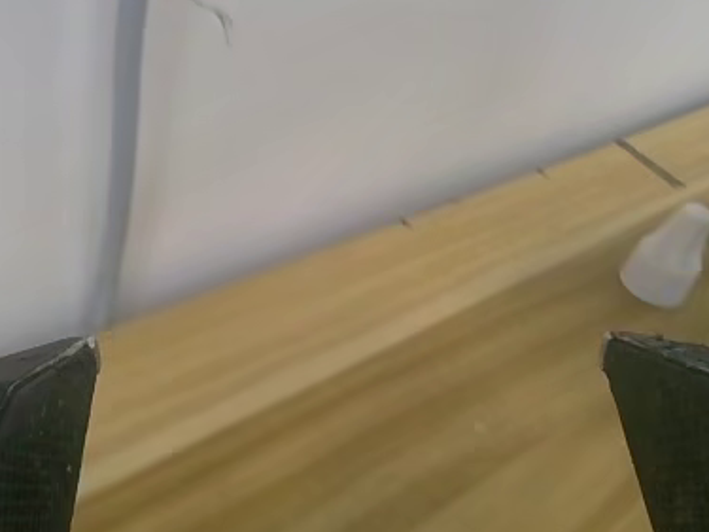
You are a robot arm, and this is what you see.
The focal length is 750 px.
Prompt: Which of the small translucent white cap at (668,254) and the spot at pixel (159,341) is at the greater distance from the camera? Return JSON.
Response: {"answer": "small translucent white cap at (668,254)"}

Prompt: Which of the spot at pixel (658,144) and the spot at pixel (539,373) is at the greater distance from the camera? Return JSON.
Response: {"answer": "spot at pixel (658,144)"}

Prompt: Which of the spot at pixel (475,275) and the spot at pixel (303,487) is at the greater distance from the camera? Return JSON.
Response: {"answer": "spot at pixel (475,275)"}

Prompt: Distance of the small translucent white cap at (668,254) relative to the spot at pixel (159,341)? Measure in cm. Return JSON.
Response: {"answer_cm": 20.5}

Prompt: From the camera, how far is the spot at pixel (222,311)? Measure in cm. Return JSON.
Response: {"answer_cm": 26.4}

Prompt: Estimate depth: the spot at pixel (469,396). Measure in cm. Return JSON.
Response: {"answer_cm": 25.5}

